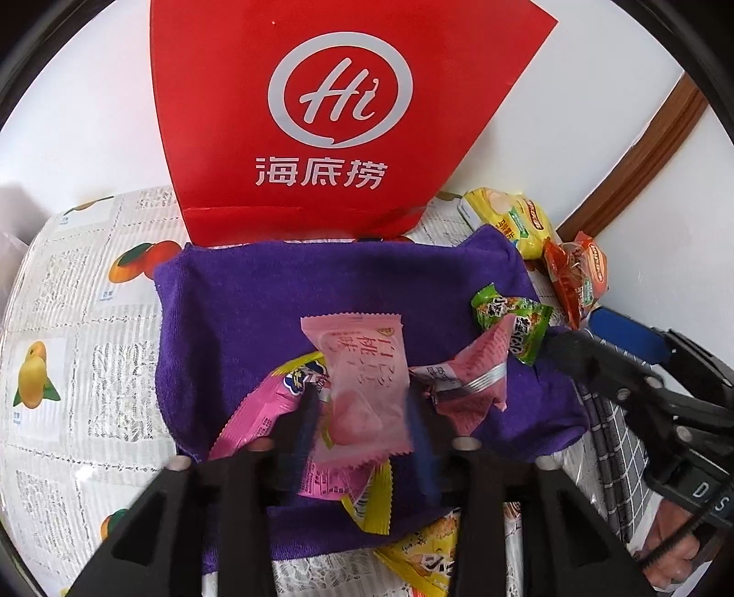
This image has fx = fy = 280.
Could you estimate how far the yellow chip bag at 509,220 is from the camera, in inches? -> about 11.6 in
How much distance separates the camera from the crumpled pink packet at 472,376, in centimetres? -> about 17.5 cm
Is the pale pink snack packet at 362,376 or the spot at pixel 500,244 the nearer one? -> the pale pink snack packet at 362,376
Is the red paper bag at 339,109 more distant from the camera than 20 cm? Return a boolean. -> false
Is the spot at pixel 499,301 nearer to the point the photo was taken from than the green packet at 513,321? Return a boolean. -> false
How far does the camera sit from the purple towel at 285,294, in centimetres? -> about 21.3 cm
